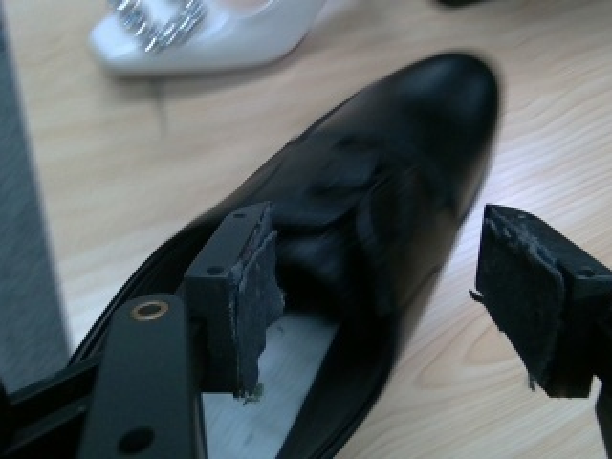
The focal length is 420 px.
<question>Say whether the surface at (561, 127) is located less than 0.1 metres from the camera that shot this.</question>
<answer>no</answer>
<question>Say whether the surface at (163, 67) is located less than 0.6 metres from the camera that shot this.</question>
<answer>yes</answer>
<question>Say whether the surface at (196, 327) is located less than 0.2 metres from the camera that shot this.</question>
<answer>yes</answer>
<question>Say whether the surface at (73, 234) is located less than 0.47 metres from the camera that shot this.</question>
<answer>yes</answer>
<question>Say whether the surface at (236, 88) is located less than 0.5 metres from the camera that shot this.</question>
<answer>yes</answer>
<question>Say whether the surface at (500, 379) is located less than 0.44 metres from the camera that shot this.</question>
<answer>yes</answer>
